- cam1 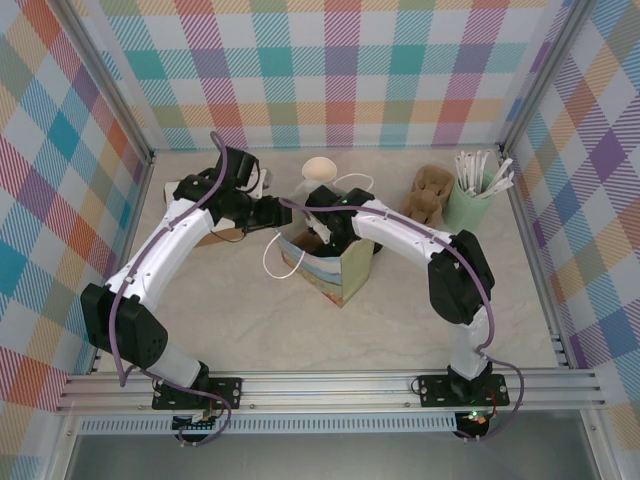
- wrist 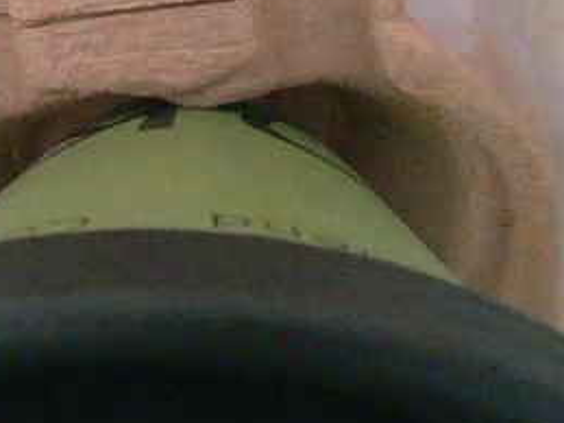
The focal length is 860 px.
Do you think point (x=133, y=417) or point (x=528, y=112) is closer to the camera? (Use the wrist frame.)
point (x=133, y=417)
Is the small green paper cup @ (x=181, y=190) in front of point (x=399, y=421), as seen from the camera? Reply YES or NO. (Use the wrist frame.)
NO
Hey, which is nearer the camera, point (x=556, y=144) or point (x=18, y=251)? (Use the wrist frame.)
point (x=18, y=251)
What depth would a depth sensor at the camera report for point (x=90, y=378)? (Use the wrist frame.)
2.4 inches
